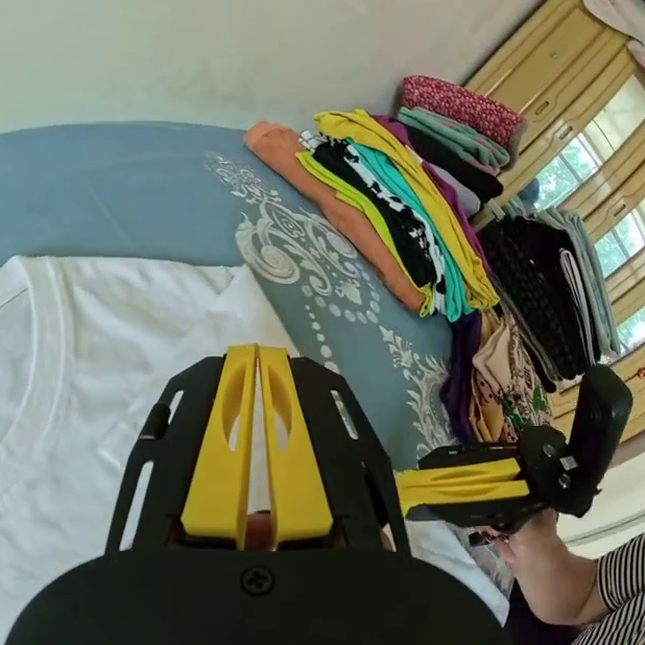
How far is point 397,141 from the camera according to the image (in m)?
0.459

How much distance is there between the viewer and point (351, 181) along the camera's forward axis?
0.505 m

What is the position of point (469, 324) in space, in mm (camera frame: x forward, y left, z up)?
(625, -329, 4)

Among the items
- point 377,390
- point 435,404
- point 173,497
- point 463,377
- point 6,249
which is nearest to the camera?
point 173,497

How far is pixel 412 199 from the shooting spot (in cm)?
46.7

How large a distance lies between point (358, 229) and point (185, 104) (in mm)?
426

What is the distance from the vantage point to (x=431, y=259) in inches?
19.45

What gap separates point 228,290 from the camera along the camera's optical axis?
29.2 cm

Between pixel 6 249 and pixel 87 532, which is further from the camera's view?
pixel 6 249

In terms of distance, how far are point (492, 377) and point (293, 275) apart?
39.4cm

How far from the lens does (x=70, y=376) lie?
6.04 inches

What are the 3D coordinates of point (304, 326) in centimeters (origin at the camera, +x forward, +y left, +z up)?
(34.8, 2.1, -0.4)

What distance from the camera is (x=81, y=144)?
0.916 feet

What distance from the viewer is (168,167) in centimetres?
36.4

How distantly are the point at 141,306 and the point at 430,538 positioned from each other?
0.400 m

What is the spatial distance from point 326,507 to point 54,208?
0.356 metres

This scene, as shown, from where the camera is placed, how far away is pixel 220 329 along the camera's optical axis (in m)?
0.261

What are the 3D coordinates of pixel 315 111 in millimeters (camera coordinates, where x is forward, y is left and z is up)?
(759, -11, 627)

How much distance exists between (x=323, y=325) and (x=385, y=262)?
0.723 ft

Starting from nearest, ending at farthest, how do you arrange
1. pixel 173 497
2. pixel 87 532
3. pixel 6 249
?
pixel 173 497 < pixel 87 532 < pixel 6 249

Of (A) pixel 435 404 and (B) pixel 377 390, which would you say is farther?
(A) pixel 435 404

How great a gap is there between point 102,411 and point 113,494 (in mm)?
59

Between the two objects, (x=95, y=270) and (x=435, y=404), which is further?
(x=435, y=404)
